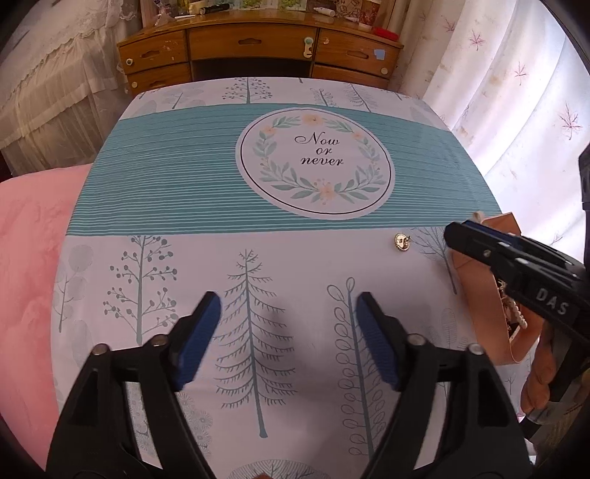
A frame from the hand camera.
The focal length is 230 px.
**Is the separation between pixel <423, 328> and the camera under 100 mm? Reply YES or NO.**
NO

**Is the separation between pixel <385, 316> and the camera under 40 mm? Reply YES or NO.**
NO

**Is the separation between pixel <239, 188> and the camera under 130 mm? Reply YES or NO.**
NO

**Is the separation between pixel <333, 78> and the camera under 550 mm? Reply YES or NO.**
NO

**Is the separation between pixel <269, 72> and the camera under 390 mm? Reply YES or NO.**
NO

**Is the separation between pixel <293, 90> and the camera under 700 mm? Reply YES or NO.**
YES

